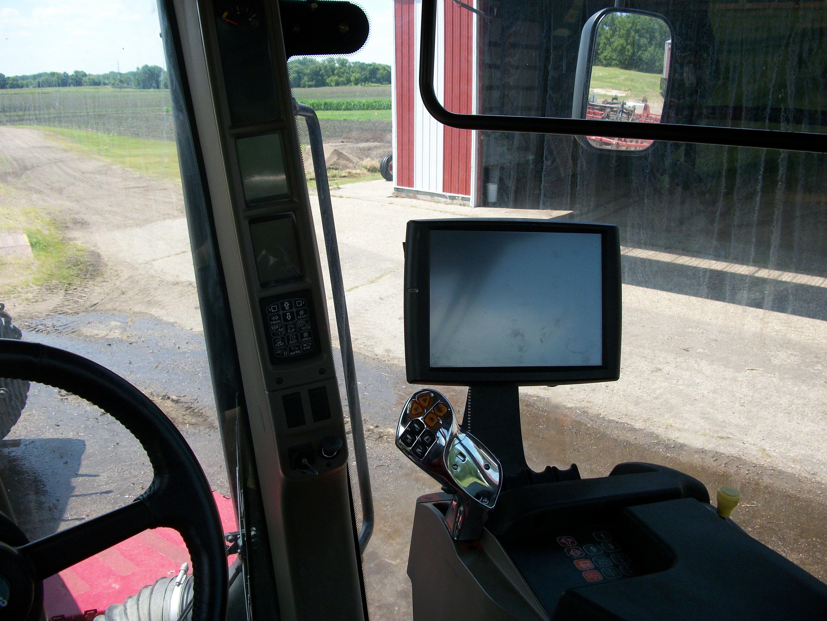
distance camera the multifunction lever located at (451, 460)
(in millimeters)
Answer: 930 millimeters
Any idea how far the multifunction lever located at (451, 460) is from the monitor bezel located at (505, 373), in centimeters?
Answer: 15.9 centimeters
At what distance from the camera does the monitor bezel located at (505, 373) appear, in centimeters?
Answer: 103.8 centimeters
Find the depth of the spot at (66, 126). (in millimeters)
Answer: 967 millimeters
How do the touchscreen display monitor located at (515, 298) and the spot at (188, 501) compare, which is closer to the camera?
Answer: The spot at (188, 501)
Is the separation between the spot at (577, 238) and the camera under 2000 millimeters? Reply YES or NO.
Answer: YES
